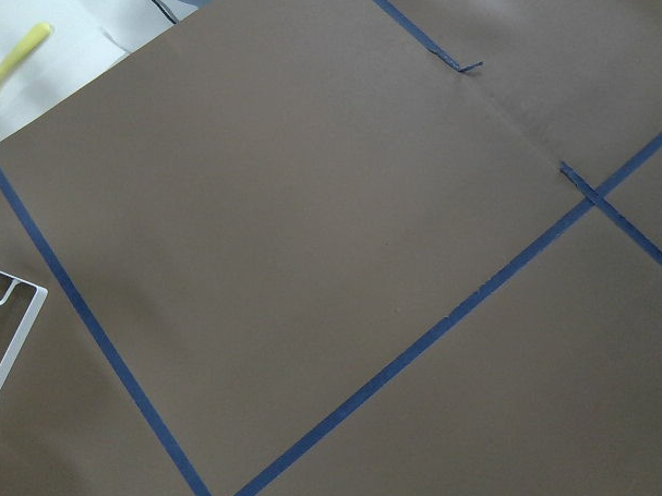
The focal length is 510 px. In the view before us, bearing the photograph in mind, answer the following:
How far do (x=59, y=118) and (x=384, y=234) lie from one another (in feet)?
1.105

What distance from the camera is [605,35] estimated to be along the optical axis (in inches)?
18.94

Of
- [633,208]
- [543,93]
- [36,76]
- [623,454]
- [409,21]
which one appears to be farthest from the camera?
[36,76]

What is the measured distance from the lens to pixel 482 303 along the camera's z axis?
1.357ft

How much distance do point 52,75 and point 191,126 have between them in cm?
27.3

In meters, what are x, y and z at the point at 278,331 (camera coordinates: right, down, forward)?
(-0.043, 0.069, 0.418)

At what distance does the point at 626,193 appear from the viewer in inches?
17.06

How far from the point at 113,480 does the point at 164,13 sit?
54.0 centimetres

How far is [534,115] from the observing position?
0.461 meters

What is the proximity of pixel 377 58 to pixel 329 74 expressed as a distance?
49 millimetres

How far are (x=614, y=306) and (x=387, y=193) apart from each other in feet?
0.672

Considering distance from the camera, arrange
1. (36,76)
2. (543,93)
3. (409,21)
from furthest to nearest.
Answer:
(36,76) → (409,21) → (543,93)

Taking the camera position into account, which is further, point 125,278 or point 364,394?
point 125,278

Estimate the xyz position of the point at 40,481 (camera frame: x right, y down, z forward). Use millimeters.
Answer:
(-227, 183, 394)

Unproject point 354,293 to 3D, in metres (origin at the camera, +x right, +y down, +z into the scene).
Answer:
(0.020, 0.038, 0.423)

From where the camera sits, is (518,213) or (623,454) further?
(518,213)

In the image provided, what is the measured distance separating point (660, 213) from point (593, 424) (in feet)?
0.611

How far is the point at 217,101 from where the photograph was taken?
48.7 cm

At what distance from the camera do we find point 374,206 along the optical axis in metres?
0.445

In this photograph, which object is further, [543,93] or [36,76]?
[36,76]

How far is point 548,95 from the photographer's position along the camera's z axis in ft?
1.529

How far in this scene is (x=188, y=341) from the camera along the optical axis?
1.378 feet

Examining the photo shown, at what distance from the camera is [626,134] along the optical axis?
450mm
